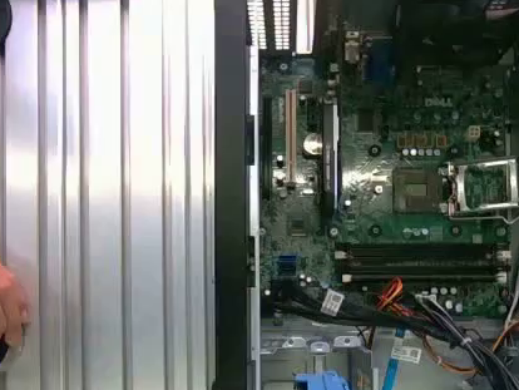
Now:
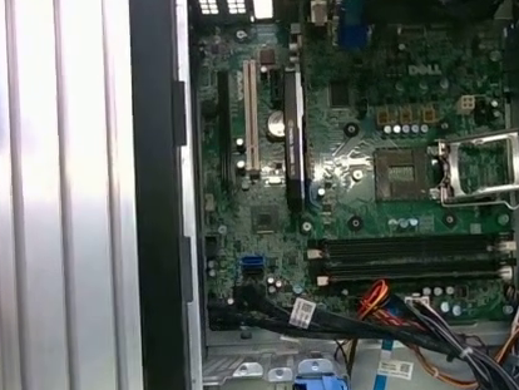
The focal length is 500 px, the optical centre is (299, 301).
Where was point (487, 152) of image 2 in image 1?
[489, 174]
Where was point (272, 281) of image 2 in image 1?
[303, 277]
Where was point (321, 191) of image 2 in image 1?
[347, 202]
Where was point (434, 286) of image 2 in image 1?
[440, 286]
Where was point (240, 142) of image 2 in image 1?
[280, 158]
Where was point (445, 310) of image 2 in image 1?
[449, 307]
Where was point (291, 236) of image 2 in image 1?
[320, 239]
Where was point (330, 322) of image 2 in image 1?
[354, 312]
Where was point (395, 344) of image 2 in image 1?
[406, 334]
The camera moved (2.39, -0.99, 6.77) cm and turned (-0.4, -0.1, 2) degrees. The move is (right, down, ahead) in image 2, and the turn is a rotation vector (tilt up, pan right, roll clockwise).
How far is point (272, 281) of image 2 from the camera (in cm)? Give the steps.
In image 1: (303, 277)
Lens distortion: small
Corrected for the turn = (303, 277) rotated by (0.4, 0.1, -2) degrees = (303, 273)
Shift in x = 303 - 272 = 31 px
Pixels from centre = 303 - 299 = 4 px
Depth = (focal length × move right - pixels from centre × move ahead) / shift = (500 × 2.39 - 4 × 6.77) / 31 = (1195 - 27.08) / 31 = 1167.92 / 31 = 37.7 cm
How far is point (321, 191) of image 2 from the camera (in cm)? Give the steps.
In image 1: (347, 202)
Lens distortion: small
Corrected for the turn = (347, 202) rotated by (0.4, 0.1, -2) degrees = (344, 197)
Shift in x = 344 - 321 = 23 px
Pixels from centre = 344 - 299 = 45 px
Depth = (focal length × move right - pixels from centre × move ahead) / shift = (500 × 2.39 - 45 × 6.77) / 23 = (1195 - 304.65) / 23 = 890.35 / 23 = 38.7 cm
